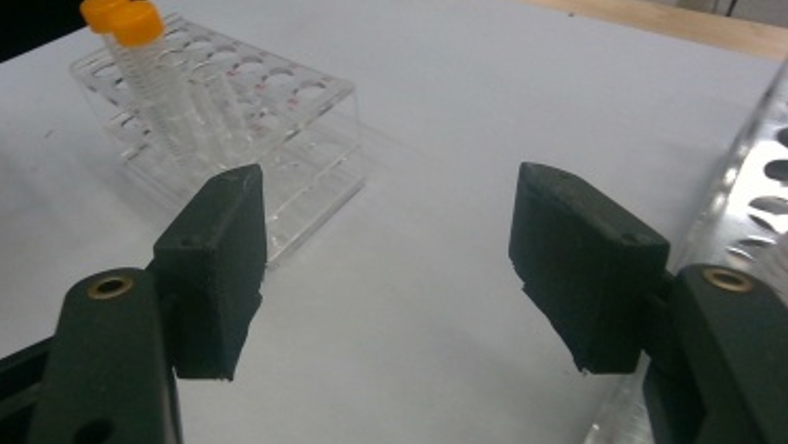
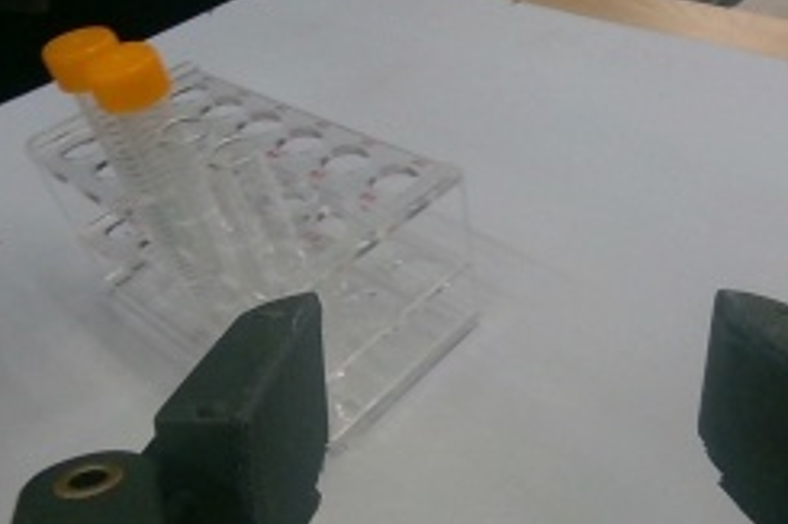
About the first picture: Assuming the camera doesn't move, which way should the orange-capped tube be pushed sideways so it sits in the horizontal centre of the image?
Right.
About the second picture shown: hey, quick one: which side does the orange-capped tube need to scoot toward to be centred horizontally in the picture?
Right.
